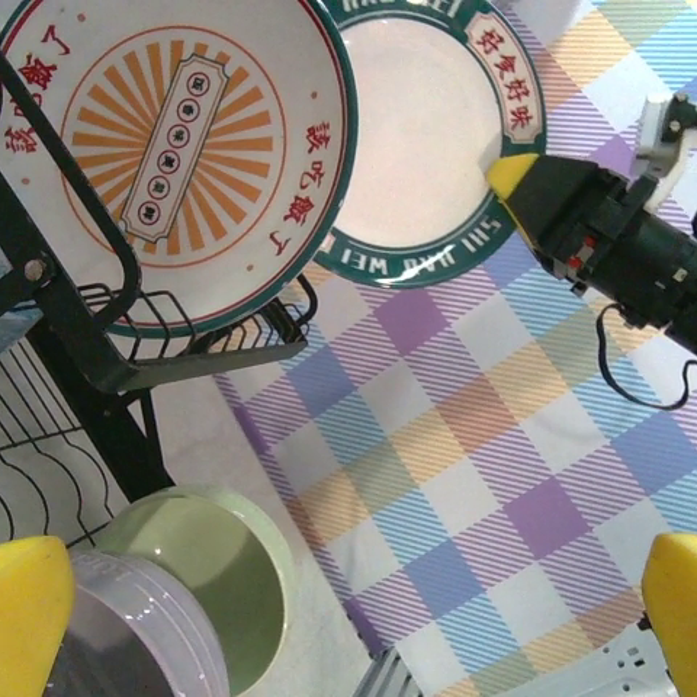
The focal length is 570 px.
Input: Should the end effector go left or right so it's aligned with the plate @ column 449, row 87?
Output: For the plate @ column 449, row 87, it's right.
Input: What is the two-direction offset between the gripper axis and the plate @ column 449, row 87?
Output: Move 2.6 inches to the right and 2.5 inches up.
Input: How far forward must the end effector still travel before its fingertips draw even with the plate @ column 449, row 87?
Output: 14.2 inches.
